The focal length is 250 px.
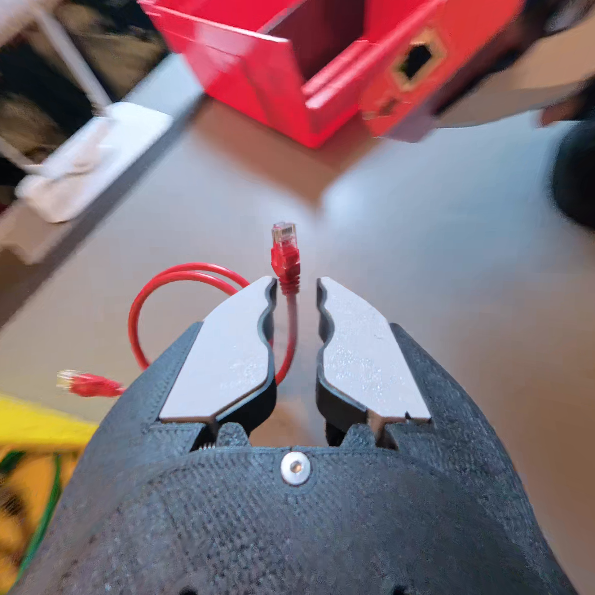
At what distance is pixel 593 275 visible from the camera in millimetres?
178

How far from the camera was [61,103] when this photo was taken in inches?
52.22

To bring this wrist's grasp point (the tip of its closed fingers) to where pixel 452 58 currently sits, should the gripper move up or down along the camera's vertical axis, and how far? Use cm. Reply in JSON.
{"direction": "up", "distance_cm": 8.3}

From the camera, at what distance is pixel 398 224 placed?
228mm

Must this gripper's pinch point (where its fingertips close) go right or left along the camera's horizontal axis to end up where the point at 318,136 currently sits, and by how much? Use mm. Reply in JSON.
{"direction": "right", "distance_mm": 23}

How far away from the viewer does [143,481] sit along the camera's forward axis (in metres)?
0.048

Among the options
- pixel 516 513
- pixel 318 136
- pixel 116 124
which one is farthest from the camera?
pixel 116 124

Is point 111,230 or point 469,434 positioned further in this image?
point 111,230

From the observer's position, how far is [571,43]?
0.343ft

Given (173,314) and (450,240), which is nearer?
(450,240)

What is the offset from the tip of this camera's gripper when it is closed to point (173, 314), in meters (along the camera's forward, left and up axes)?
(0.102, 0.122, -0.026)

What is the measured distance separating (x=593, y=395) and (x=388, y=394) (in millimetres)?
181

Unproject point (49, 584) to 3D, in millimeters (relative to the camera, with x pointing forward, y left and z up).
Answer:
(38, 38, -44)

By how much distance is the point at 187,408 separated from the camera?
0.065 metres

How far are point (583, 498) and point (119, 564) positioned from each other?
0.728ft

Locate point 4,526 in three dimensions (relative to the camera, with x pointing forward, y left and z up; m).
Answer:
(0.200, 0.235, -0.184)

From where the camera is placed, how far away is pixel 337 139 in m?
0.288

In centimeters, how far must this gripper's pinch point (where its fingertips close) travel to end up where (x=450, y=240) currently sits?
15.2

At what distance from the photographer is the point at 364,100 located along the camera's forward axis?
4.74 inches

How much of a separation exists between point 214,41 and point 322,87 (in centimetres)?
13.5

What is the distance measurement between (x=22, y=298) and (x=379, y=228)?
1.382 ft

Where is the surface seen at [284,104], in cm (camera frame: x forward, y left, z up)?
(25.8, 1.4, 19.9)

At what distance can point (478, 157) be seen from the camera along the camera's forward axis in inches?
9.29

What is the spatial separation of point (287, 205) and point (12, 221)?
43.3 centimetres

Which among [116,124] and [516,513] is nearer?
[516,513]

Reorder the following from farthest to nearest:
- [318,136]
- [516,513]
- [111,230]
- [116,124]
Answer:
[116,124] > [111,230] > [318,136] > [516,513]

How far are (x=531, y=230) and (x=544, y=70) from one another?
129 mm
